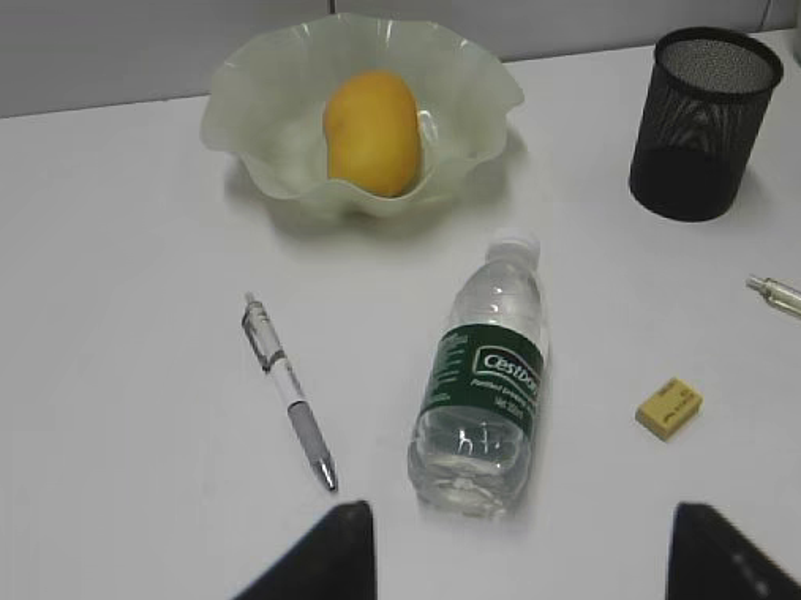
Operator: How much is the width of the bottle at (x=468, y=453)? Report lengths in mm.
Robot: 54 millimeters or so.
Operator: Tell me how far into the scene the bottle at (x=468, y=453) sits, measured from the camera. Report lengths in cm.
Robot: I'd say 35.8 centimeters.
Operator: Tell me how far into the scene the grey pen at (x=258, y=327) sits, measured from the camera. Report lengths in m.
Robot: Roughly 0.457 meters from the viewpoint.
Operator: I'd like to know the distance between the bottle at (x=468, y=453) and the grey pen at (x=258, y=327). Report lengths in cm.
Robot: Straight line: 17.3 centimeters.
